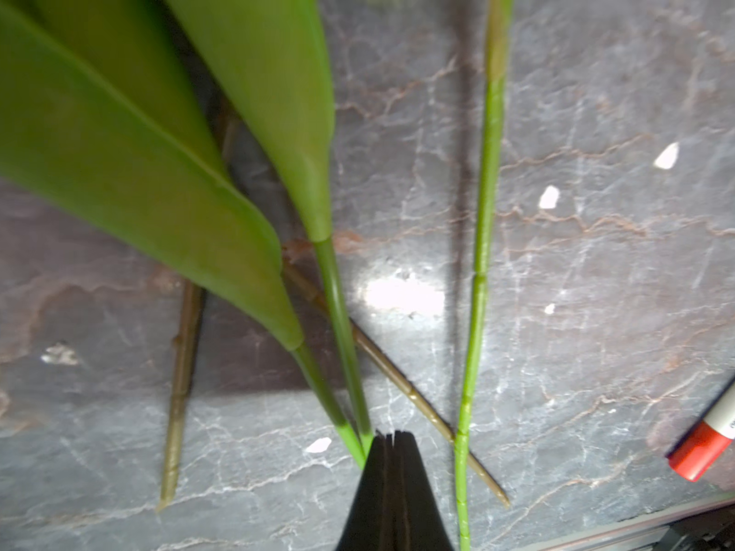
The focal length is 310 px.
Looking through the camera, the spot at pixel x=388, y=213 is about 87 mm away.
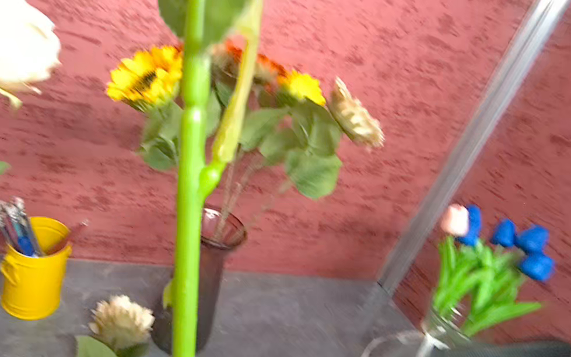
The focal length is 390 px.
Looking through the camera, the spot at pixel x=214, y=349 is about 655 mm away.
